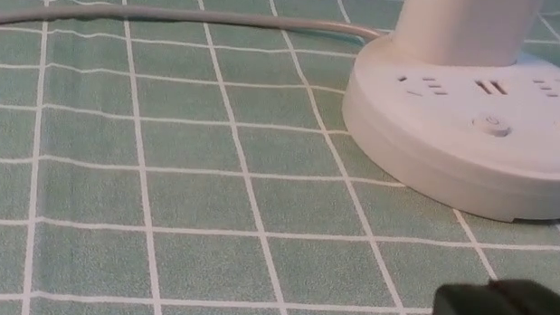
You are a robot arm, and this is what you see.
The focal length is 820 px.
Prompt: How much further from the lens than point (489,200) is point (170,31) (cm)?
Response: 9cm

Prompt: How much further from the lens than point (82,202) is point (147,54) (cm)?
Response: 11cm

Prompt: How much further from the lens than point (178,80) is point (303,33) (cm)?
Response: 7cm

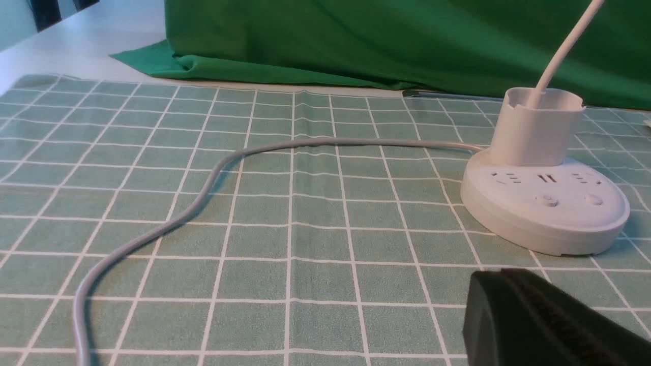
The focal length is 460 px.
Prompt: How much further from the lens than point (164,258) is point (286,123) (cm)?
Response: 20cm

